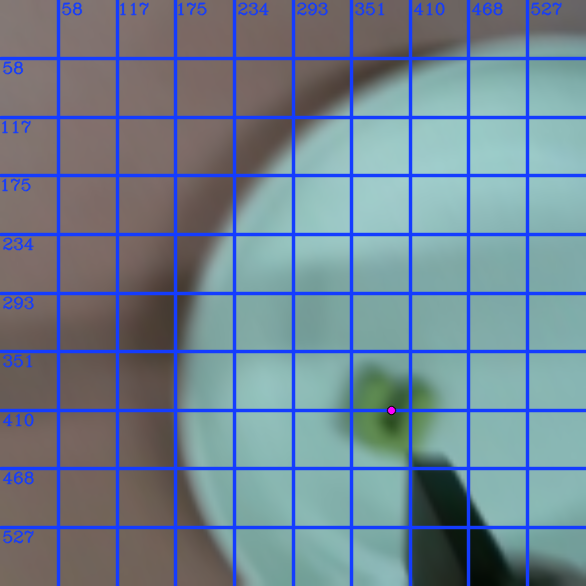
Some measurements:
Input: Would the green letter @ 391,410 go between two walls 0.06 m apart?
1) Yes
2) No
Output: 1
